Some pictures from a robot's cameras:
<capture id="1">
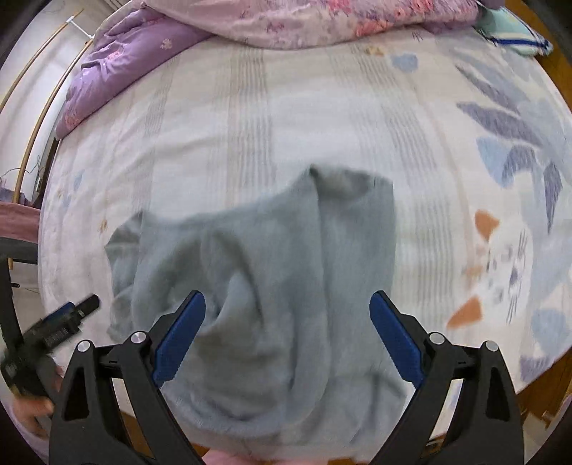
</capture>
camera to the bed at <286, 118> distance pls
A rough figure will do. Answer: approximately 13 inches
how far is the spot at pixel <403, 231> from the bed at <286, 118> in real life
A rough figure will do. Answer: approximately 10 inches
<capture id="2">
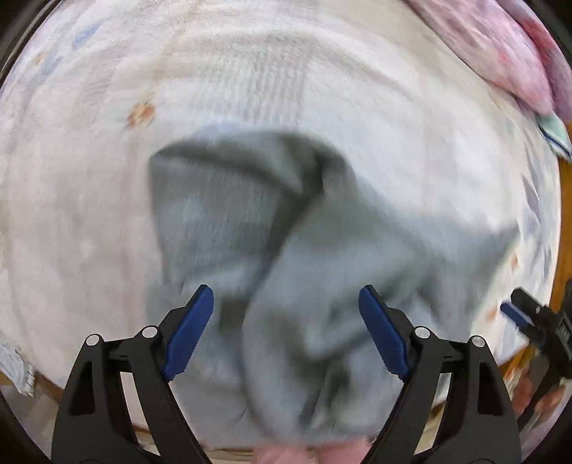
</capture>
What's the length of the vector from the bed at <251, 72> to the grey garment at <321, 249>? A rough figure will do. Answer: approximately 7 inches
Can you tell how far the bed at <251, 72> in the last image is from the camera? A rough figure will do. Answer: approximately 6 inches
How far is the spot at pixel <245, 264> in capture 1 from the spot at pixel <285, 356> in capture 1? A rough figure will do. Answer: approximately 6 inches
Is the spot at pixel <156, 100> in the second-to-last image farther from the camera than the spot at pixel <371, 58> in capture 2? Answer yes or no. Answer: yes
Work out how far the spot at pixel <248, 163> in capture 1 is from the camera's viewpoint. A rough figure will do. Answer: approximately 13 inches
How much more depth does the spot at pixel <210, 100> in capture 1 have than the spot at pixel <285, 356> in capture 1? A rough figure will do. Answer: approximately 4 inches
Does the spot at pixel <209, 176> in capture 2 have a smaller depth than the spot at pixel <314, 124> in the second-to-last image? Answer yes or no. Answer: yes
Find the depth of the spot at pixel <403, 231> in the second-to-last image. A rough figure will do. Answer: approximately 10 inches
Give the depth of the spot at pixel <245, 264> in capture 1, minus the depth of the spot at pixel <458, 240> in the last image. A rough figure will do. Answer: 4 inches
